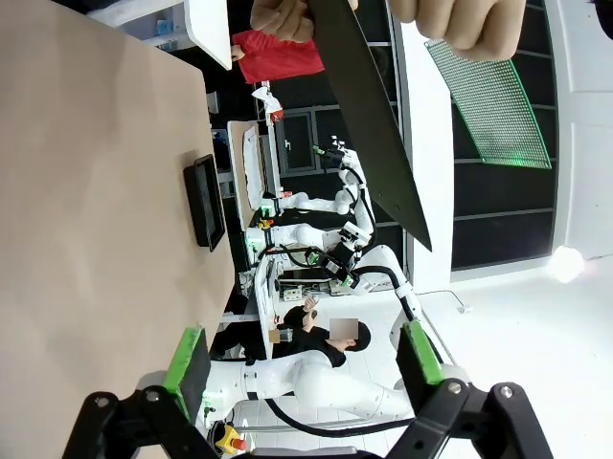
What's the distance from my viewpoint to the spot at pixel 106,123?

Roughly 0.356 meters.

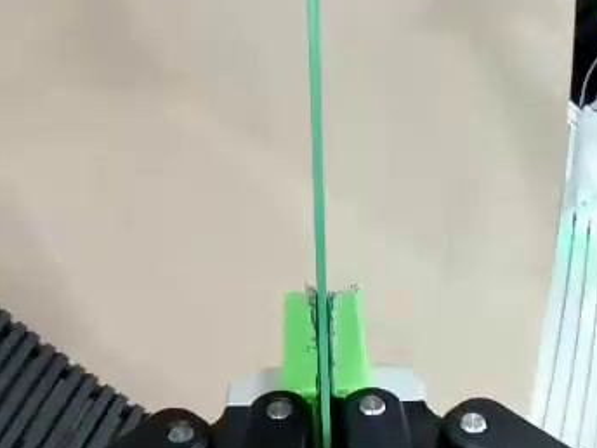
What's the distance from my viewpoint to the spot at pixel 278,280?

Roughly 0.357 meters.

